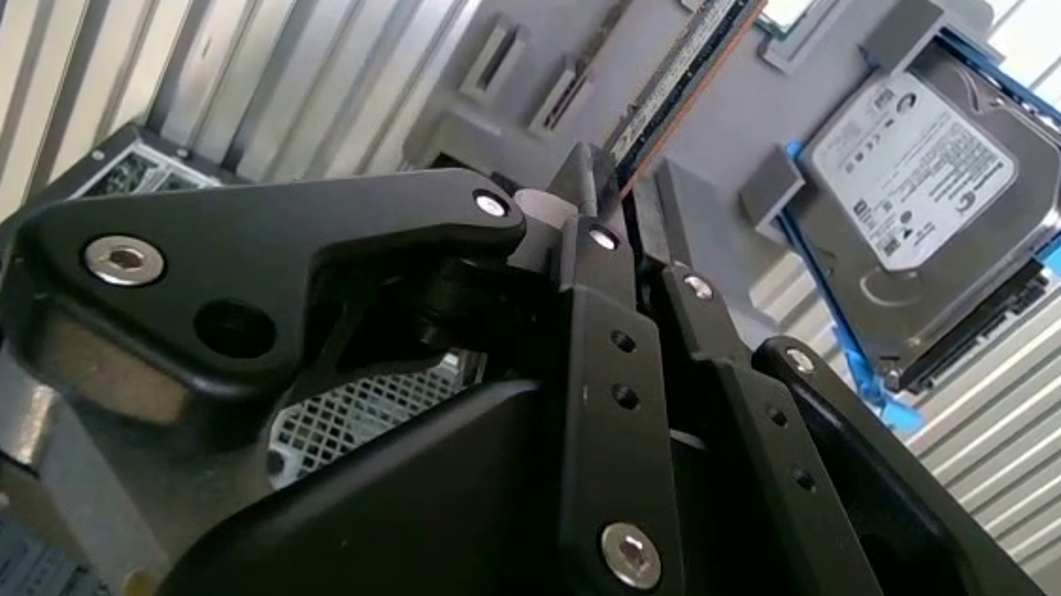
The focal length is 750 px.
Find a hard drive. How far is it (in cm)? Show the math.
Position in the image: (943, 183)
Edge pixels: (841, 312), (1025, 107)
Span in the image = √((1025 - 841)² + (312 - 107)²) = 275 px
Physical span ≈ 10.0 cm
Depth = focal length · physical span / span in the image = 750 · 10.0 / 275 = 27.3 cm
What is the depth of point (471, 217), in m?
0.101
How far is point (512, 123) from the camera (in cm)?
36.9
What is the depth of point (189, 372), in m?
0.060
